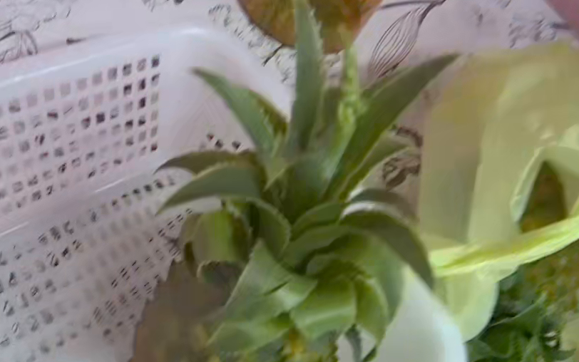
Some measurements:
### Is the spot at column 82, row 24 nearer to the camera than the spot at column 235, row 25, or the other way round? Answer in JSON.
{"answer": "spot at column 82, row 24"}

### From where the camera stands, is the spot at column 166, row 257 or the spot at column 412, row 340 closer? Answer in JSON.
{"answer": "spot at column 412, row 340"}

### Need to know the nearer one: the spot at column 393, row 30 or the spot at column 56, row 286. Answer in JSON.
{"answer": "spot at column 56, row 286"}

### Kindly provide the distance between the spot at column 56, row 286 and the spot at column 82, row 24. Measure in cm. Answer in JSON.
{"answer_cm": 24.0}

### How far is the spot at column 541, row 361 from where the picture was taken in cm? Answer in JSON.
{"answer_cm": 33.1}

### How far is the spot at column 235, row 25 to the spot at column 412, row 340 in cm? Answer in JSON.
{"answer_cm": 35.4}

